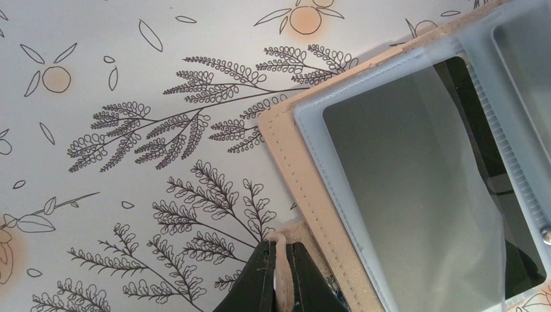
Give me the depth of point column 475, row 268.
About 9.8 centimeters
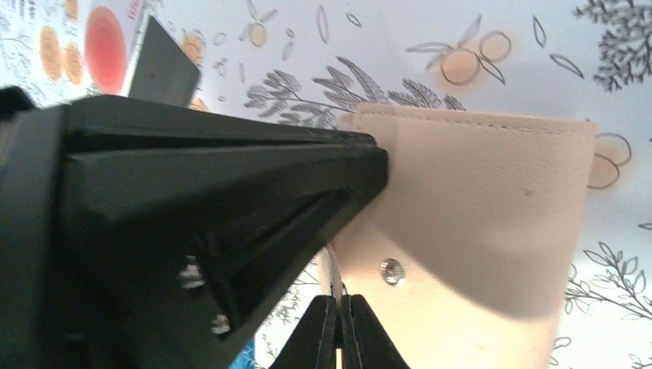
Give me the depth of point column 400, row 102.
About 12.2 centimeters
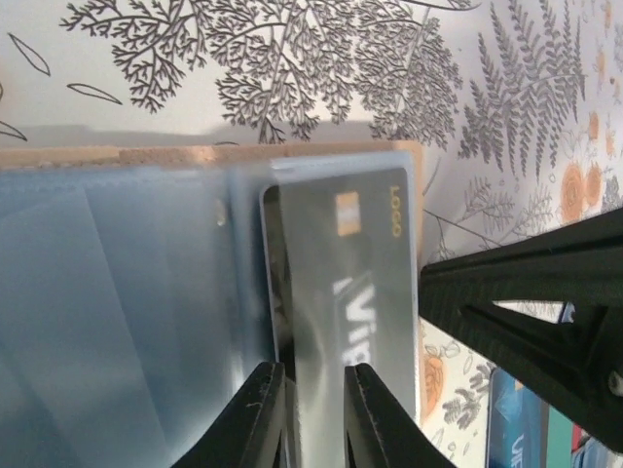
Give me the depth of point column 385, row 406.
About 7.0 centimeters
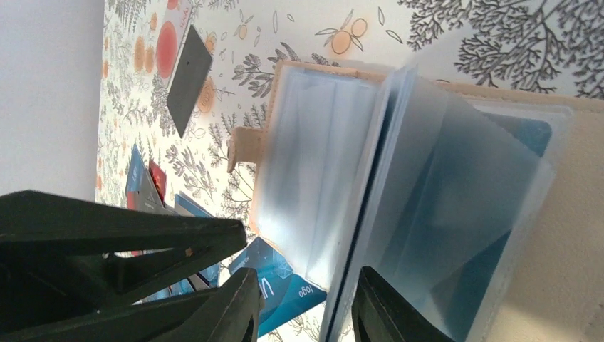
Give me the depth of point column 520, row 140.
About 9.3 centimeters
